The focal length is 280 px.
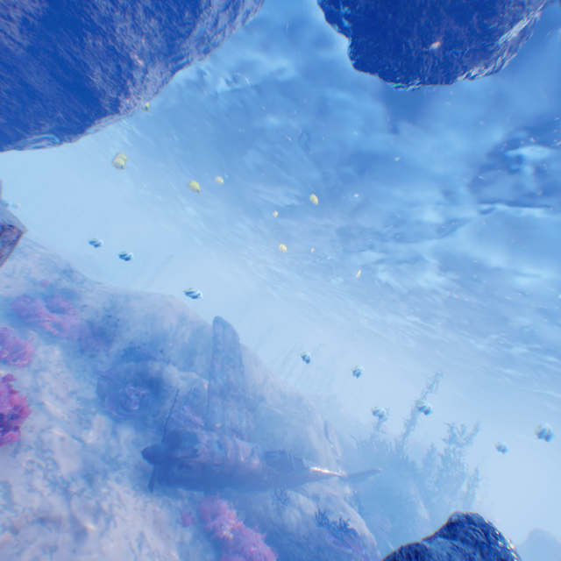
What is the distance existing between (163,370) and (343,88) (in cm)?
1248

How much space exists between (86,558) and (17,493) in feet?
5.34

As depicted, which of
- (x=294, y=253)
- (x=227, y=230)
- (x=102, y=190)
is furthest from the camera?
(x=102, y=190)

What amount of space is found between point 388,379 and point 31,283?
66482 mm

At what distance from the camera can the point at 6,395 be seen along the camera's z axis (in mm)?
5828

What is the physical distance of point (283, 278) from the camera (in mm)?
37719

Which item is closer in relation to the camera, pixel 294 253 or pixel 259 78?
pixel 259 78

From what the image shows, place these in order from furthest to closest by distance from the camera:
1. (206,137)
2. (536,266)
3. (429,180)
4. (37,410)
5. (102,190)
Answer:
(102,190) > (206,137) > (536,266) > (429,180) > (37,410)

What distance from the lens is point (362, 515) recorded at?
39.1 ft

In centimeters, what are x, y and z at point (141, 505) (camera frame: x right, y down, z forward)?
(-329, 532, 664)

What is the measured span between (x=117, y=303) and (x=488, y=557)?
14.9 metres

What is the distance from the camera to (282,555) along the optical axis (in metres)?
8.07

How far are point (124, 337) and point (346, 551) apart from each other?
1130 centimetres

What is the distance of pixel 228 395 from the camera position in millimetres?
11555

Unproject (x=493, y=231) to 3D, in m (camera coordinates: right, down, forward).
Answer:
(8.75, -2.00, 11.55)

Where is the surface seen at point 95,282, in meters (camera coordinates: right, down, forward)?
(-9.75, 0.12, 14.83)

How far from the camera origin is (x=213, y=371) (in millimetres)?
11609

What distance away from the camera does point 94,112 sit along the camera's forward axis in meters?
7.04

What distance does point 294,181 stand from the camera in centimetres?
1644

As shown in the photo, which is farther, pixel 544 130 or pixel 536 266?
pixel 536 266

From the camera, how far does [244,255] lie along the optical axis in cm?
3906

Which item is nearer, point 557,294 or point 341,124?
point 341,124

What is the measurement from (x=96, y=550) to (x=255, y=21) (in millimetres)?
14504
